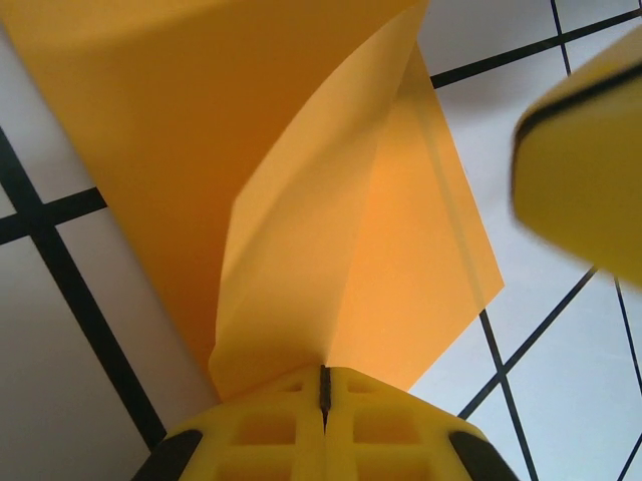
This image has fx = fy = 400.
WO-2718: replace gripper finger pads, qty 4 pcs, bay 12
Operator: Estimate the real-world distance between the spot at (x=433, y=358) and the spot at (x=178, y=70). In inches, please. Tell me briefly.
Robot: Straight line: 4.0 inches.
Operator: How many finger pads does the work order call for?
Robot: The work order calls for 4 pcs.
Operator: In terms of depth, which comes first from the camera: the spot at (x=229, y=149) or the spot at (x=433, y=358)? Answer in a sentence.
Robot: The nearer one is the spot at (x=229, y=149).
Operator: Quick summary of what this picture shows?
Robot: Yellow gripper jaws at the bottom edge are up against a folded orange sheet lying on a white surface with a grid of black lines, with a blurry yellow object at the right.
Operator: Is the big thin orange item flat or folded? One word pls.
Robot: Folded
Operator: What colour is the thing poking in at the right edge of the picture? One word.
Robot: Yellow
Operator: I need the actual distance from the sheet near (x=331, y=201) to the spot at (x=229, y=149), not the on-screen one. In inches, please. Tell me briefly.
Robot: Roughly 1.1 inches in a straight line.
